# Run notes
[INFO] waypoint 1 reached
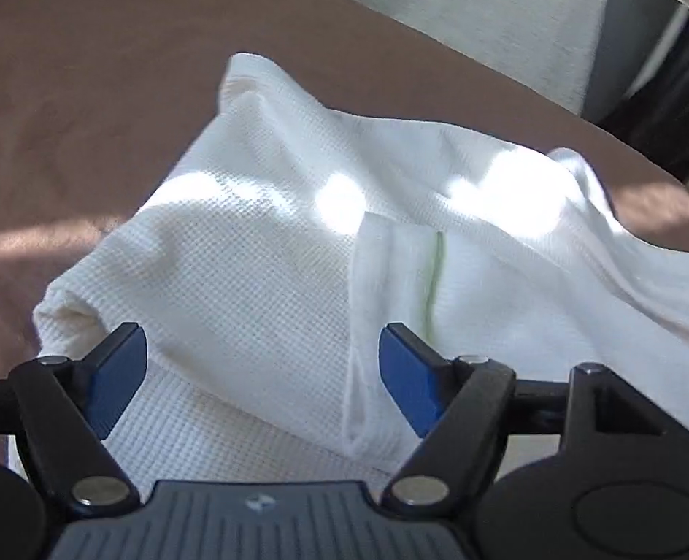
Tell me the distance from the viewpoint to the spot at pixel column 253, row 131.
around 26.2 centimeters
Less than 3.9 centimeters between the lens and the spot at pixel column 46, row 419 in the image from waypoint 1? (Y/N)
N
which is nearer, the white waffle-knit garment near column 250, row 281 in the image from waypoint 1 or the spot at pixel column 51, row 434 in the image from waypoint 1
the spot at pixel column 51, row 434 in the image from waypoint 1
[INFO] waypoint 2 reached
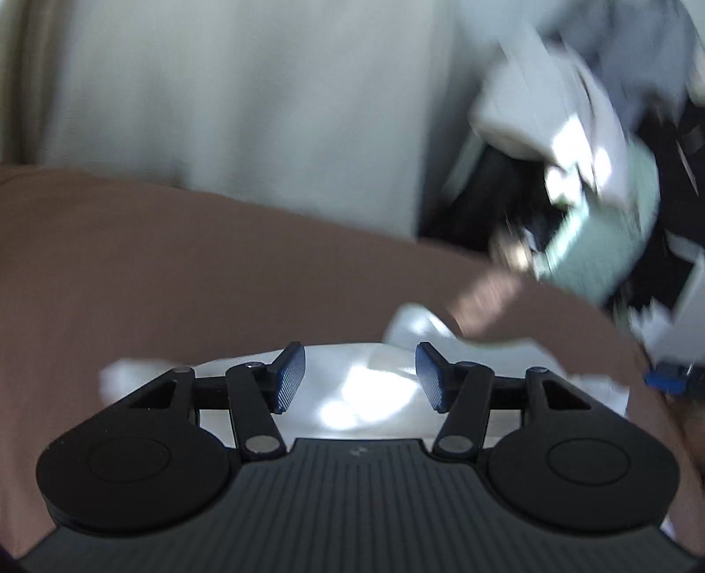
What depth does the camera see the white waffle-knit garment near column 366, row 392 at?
around 22.7 centimeters
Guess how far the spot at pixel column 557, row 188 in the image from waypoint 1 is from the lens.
around 32.6 centimeters
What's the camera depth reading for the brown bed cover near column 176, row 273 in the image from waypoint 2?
around 29.0 centimeters
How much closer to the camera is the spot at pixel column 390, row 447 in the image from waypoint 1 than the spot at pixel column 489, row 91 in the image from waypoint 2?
42.4 centimeters
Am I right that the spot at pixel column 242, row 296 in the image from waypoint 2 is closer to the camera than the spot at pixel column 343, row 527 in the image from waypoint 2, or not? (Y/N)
N
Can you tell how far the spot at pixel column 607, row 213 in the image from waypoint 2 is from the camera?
around 75.8 centimeters
